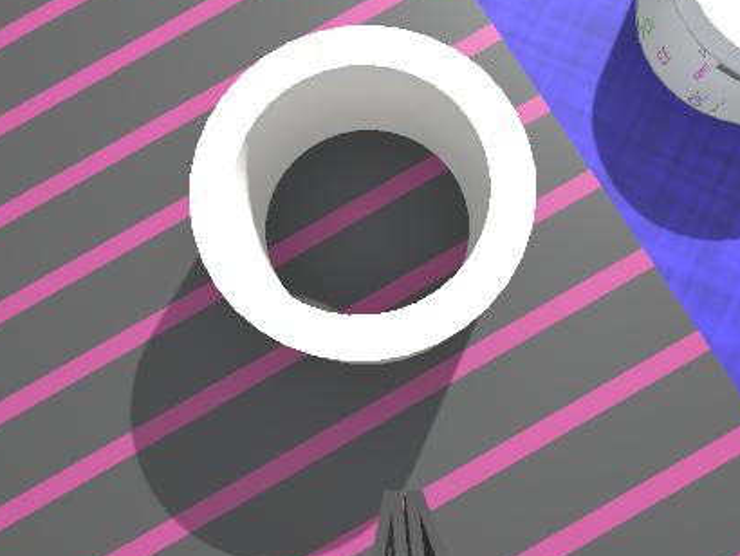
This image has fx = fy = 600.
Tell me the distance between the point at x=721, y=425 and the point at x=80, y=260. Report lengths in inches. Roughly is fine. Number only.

9

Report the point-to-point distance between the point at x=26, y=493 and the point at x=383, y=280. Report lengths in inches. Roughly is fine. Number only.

6

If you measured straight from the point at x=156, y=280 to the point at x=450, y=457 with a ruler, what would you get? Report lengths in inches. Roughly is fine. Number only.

5

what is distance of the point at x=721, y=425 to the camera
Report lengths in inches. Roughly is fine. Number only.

8

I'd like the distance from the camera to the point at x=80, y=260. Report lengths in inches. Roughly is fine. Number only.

9

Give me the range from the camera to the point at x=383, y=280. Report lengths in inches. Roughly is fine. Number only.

9

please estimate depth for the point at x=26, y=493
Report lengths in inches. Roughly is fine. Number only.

8

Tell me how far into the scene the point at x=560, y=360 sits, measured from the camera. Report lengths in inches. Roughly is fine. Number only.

8

